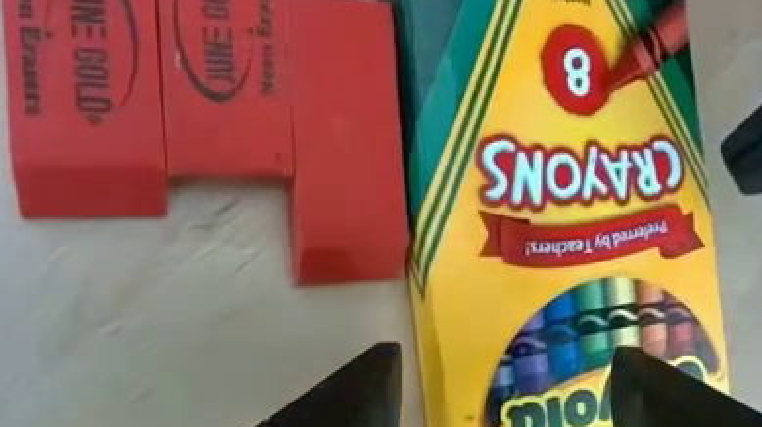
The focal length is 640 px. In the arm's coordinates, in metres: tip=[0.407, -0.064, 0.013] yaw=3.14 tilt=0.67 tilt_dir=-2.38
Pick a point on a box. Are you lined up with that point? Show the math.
Box: pixel (563, 261)
Going straight down, the gripper lands at: (492, 370)
Error right in the image ≈ 0.015 m
Error up in the image ≈ 0.020 m
Image right, in the arm's axes = (cos(yaw), sin(yaw)) = (cos(3.14), sin(3.14)) = (-1.000, 0.002)
Image up, in the arm's axes = (-sin(yaw), cos(yaw)) = (-0.002, -1.000)
Move = error right * image right + error up * image up = 0.015 * (-1.000, 0.002) + 0.020 * (-0.002, -1.000) = (-0.015, -0.020) m
New position = tip + move = (0.407, -0.064) + (-0.015, -0.020) = (0.392, -0.084) m
Distance to move = sqrt((-0.015)^2 + (-0.020)^2) = 0.025 m
Lined up (within 0.02 m)? 0.025 >= 0.02, so no
